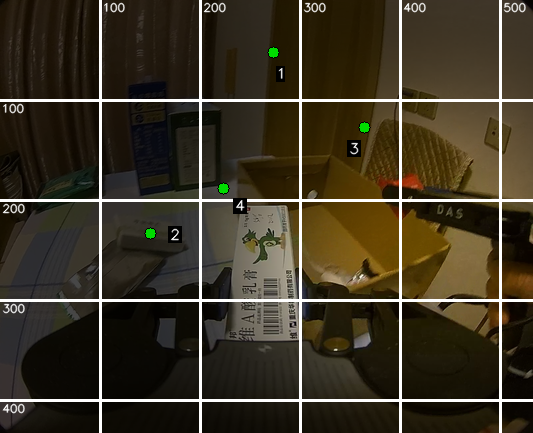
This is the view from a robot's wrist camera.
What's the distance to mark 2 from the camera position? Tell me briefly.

Close to 37 cm.

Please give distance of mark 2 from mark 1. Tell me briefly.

Just about 64 cm.

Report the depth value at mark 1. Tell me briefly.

It's roughly 65 cm from the lens.

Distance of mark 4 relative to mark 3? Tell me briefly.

roughly 68 cm

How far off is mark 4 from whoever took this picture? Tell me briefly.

Approximately 62 cm.

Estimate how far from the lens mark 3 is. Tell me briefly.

Approximately 94 cm.

